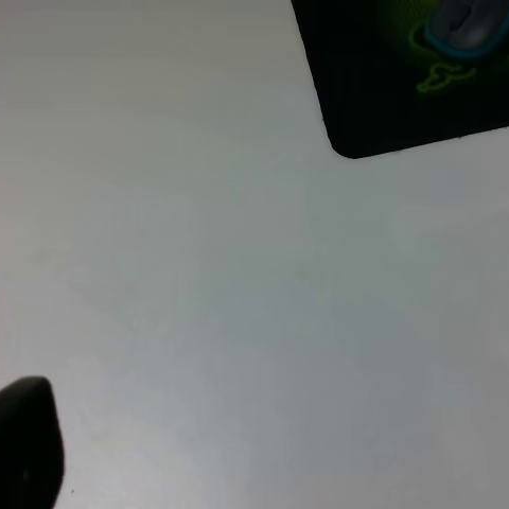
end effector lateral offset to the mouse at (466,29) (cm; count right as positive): 12
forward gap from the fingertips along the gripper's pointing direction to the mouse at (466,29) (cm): 40
